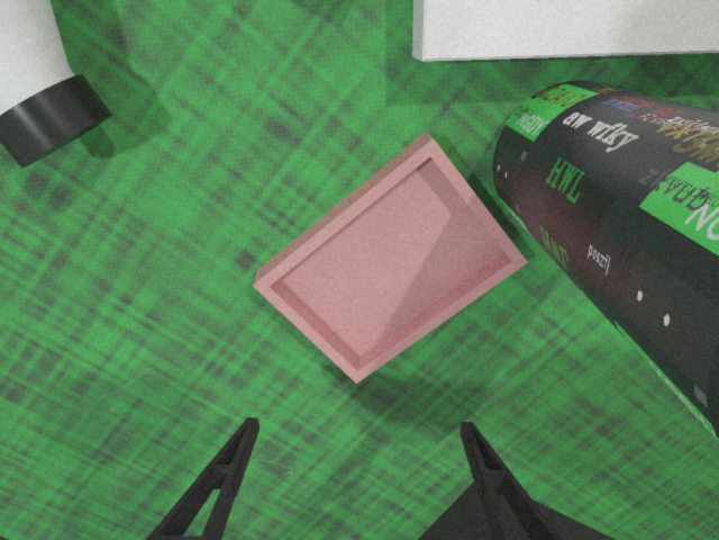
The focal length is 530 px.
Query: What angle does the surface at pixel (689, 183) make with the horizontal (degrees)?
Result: 90
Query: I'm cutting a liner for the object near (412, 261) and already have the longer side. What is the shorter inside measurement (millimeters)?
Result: 51
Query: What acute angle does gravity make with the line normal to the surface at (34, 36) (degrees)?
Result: 66
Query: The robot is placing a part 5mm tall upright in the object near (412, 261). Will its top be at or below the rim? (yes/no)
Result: Yes.
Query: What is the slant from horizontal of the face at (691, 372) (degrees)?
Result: 90
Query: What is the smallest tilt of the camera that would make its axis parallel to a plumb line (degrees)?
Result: 26
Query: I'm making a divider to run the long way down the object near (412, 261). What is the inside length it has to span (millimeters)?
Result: 75
